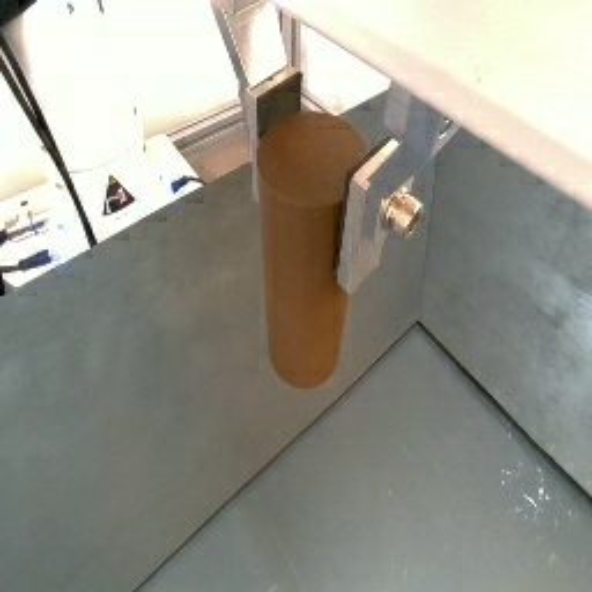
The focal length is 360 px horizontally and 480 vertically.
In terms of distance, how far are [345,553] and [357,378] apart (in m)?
0.14

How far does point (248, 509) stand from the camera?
0.34 meters

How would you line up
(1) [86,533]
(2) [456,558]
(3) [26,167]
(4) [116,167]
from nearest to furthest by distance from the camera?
(1) [86,533], (2) [456,558], (4) [116,167], (3) [26,167]

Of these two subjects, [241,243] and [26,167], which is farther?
[26,167]

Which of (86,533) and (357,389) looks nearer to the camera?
(86,533)

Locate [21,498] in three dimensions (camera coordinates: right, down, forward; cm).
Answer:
(-19.7, 11.0, 26.4)

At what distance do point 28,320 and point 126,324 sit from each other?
6.6cm

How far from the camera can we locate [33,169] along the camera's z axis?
2.175 feet

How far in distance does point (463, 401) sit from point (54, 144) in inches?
18.22

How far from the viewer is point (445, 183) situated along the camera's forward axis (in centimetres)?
41.7

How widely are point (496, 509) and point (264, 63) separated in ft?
1.19

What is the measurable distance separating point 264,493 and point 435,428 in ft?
0.61

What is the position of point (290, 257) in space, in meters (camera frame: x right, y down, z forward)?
(0.000, -0.012, 0.139)

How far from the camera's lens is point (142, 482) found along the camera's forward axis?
11.98 inches

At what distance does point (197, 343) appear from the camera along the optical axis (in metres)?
0.32

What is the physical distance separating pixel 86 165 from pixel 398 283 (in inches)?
13.84

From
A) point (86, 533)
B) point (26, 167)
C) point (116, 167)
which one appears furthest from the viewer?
point (26, 167)

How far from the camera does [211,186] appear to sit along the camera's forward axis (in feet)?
1.07

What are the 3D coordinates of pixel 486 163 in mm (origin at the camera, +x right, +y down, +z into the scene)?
(207, -106, 375)

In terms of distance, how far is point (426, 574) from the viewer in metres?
0.31

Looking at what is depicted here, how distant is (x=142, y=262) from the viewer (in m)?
0.30

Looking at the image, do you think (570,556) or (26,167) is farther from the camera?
(26,167)

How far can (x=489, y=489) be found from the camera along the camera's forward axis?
351mm
